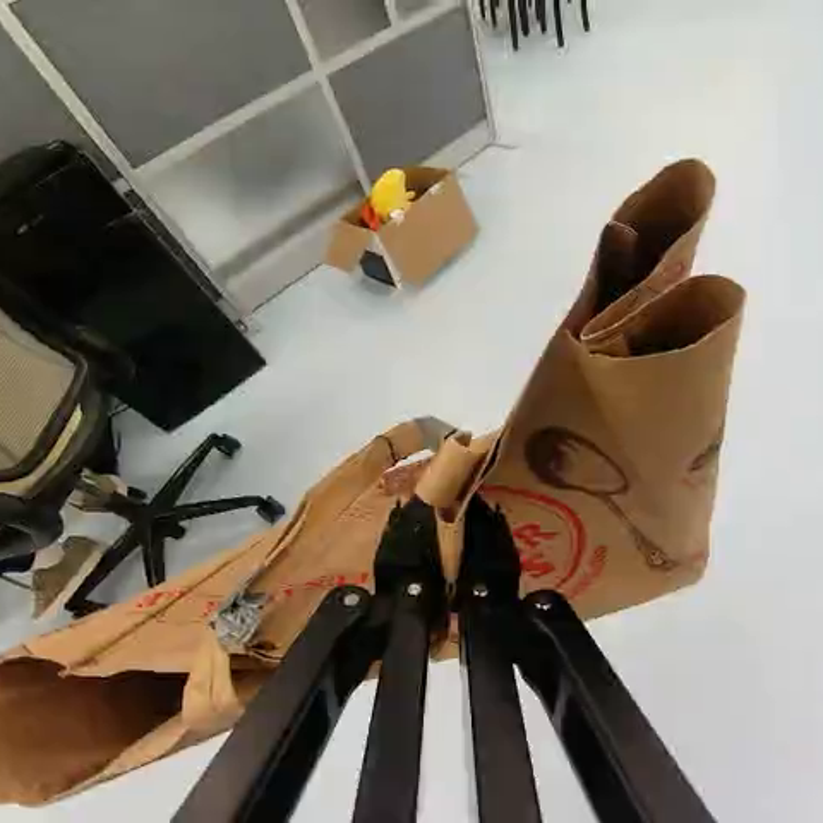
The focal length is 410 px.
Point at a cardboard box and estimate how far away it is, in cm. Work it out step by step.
Pixel: (414, 247)
Opposite edges: (359, 267), (460, 191)
Apparent size = sqrt((460 - 359)**2 + (267 - 191)**2) = 126 px
True size ~ 51.2 cm
Depth = focal length * true size / apparent size = 410 * 51.2 / 126 = 166.6 cm
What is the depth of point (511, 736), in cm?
8.9
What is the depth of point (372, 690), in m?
0.884
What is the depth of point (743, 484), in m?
0.906
